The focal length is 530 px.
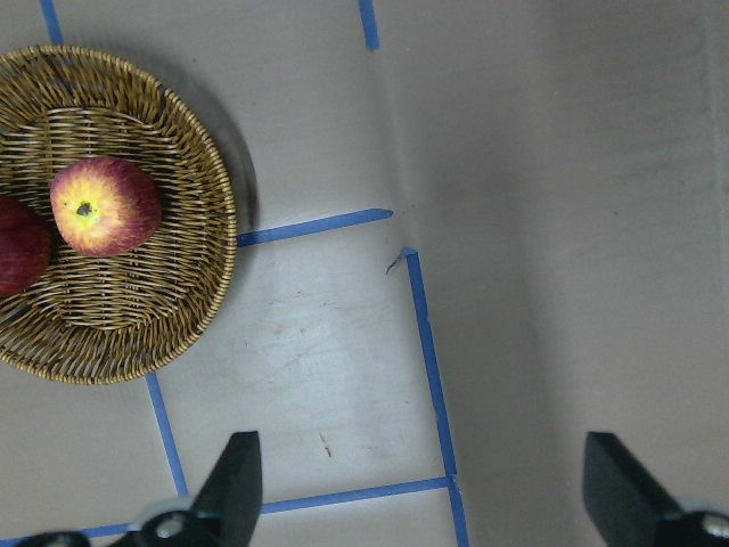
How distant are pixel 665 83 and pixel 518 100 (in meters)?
0.108

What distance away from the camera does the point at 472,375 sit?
0.434 meters

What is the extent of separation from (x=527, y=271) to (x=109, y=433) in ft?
1.251

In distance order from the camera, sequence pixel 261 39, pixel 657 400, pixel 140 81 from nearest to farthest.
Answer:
pixel 140 81 → pixel 261 39 → pixel 657 400

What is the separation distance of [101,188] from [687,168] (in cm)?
42.4

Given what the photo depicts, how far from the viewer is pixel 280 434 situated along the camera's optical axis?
0.452 m

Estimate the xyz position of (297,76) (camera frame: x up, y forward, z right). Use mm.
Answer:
(148, 399, -54)

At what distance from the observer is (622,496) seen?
0.123 m

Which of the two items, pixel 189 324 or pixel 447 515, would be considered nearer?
pixel 189 324

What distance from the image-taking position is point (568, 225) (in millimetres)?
409

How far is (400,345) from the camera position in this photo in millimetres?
433

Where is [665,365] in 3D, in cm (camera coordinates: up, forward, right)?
(-7.5, 42.5, 24.0)

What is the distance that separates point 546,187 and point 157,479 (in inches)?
16.20

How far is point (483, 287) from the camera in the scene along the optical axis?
0.421 metres

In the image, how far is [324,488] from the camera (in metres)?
0.459

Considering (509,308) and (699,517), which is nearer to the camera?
(699,517)

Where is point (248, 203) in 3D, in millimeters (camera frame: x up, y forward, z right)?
(55, 417, -96)

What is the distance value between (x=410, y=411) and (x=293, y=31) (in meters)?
0.315

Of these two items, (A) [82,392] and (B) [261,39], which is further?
(A) [82,392]

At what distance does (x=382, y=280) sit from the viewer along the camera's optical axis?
42.4 cm

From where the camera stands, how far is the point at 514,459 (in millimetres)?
446

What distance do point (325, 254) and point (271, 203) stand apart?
58mm

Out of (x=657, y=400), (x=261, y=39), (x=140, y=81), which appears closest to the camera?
(x=140, y=81)
